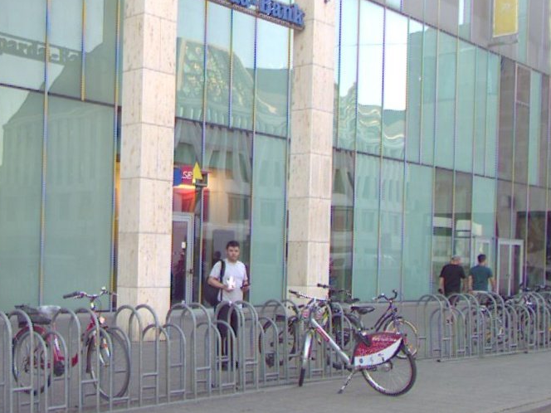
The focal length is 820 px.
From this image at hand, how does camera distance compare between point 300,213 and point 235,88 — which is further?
point 235,88

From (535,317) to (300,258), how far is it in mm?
4729

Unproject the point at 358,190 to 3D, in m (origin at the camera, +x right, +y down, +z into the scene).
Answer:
(2.29, -0.43, 26.08)

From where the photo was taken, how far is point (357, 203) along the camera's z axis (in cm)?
2603

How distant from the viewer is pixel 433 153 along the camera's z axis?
2986cm

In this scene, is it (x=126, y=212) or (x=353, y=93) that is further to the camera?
(x=353, y=93)

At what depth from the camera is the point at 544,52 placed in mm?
37684

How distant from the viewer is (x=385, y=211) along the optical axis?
89.6 ft

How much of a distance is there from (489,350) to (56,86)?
9.31 metres

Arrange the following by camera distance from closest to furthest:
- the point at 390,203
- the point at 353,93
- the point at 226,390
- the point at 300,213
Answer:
the point at 226,390
the point at 300,213
the point at 353,93
the point at 390,203

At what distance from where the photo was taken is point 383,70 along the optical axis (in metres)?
27.6

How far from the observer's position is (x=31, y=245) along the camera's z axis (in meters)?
16.1

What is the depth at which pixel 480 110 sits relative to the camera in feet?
107

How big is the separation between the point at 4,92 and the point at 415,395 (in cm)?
1003

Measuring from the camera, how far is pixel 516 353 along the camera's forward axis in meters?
14.4

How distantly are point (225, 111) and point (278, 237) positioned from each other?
12.4ft

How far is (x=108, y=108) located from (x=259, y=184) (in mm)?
5500

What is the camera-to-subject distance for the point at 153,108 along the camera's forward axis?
561 inches

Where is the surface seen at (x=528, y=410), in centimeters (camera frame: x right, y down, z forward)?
(236, 192, 882)

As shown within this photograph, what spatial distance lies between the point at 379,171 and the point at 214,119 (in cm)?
781

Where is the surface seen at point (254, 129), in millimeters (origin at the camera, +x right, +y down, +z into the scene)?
(-629, -1929, 22249)

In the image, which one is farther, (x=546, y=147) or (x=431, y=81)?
(x=546, y=147)

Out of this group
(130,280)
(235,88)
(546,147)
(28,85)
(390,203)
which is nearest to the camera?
(130,280)
